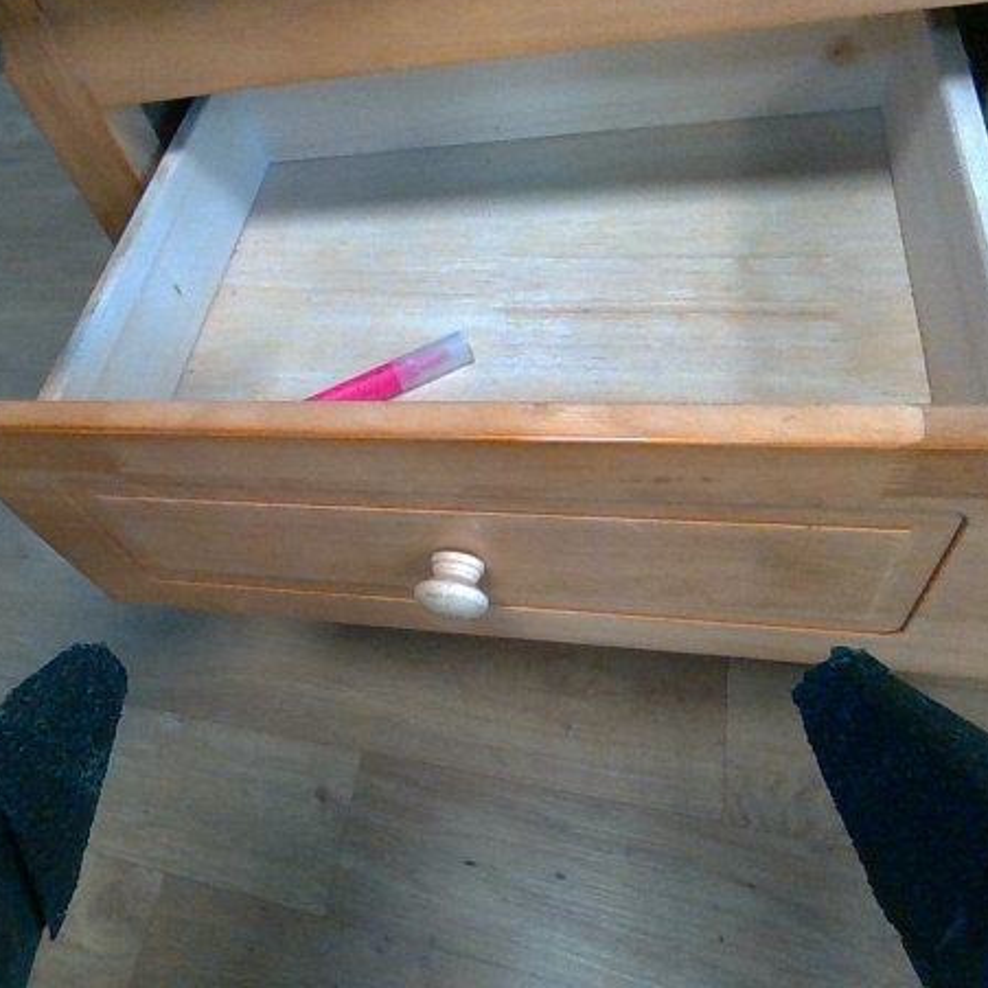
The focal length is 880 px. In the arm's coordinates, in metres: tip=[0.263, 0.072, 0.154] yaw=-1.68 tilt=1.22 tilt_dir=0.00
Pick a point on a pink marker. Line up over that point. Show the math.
Pink marker: pixel (393, 371)
Going straight down, the gripper lands: below the picture
Error right in the picture ≈ -0.051 m
Error up in the picture ≈ 0.242 m
Picture right, in the arm's axes = (cos(yaw), sin(yaw)) = (cos(-1.68), sin(-1.68)) = (-0.109, -0.994)
Picture up, in the arm's axes = (-sin(yaw), cos(yaw)) = (0.994, -0.109)
Move = error right × picture right + error up × picture up = -0.051 × (-0.109, -0.994) + 0.242 × (0.994, -0.109) = (0.246, 0.024) m
Goal = tip + move = (0.263, 0.072) + (0.246, 0.024) = (0.509, 0.096) m
Length of the move = √(0.246² + 0.024²) = 0.247 m
Lined up before moving (within 0.02 m)? 0.247 ≥ 0.02, so no
